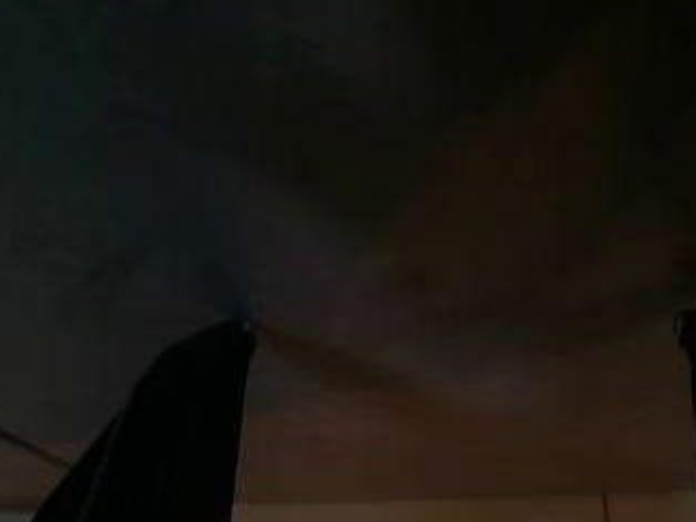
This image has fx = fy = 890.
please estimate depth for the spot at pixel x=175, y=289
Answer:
10.7 cm.
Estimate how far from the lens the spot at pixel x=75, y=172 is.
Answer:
I'd say 7.9 cm.
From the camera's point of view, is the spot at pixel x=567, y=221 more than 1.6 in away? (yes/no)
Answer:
Yes.
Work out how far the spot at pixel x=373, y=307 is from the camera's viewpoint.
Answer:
11.1 cm or so.
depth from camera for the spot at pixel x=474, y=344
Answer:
The depth is 12.5 cm.
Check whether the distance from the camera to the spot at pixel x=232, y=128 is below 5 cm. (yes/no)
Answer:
No.
